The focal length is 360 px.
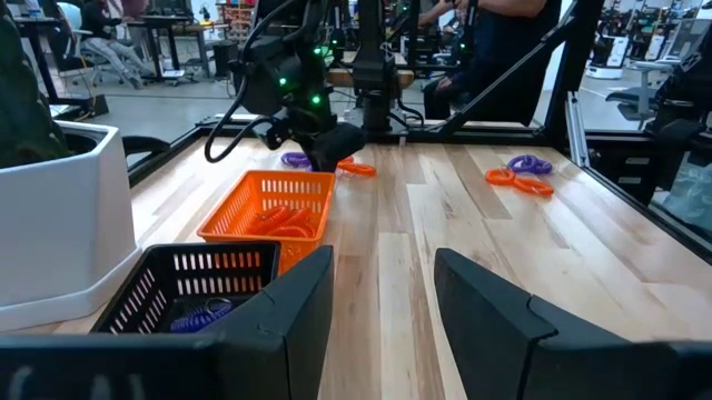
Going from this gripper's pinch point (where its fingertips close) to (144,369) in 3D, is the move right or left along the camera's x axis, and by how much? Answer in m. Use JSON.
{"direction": "left", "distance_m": 0.031}

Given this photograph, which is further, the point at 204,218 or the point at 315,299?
the point at 204,218

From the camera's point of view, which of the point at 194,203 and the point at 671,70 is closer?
the point at 194,203

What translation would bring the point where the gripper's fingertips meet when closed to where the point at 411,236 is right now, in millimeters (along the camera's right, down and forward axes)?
(51, 19, 313)

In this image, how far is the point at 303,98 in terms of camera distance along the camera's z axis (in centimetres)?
45.0

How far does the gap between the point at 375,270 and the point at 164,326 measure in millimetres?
193

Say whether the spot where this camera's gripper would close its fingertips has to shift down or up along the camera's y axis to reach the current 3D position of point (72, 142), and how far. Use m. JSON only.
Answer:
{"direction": "up", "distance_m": 0.073}

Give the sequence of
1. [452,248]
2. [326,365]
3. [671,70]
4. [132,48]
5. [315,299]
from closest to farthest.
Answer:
[315,299] < [326,365] < [452,248] < [671,70] < [132,48]

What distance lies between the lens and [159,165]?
59.8cm

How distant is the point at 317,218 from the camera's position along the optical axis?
0.433 m

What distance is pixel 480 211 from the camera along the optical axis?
47.8cm

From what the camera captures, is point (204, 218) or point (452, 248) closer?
point (452, 248)

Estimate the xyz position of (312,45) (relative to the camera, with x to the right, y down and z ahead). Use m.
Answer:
(-0.055, -0.186, 0.422)

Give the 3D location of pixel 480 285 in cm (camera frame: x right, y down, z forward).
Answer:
(2.7, 1.8, 8.1)

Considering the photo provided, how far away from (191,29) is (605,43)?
4037 millimetres

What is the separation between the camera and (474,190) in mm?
534

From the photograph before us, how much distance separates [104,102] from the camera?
3.159m

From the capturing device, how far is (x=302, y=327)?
0.065 meters

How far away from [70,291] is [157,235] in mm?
124

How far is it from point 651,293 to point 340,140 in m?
0.364

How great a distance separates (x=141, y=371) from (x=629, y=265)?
465 mm

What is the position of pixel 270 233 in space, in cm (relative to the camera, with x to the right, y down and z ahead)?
(-9.5, 3.3, 38.8)

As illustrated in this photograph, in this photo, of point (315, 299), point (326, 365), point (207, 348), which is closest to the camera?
point (207, 348)

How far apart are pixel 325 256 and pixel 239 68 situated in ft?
1.164

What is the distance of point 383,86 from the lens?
66.9cm

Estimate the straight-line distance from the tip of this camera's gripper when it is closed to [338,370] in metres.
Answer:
0.185

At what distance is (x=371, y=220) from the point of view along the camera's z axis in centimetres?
45.3
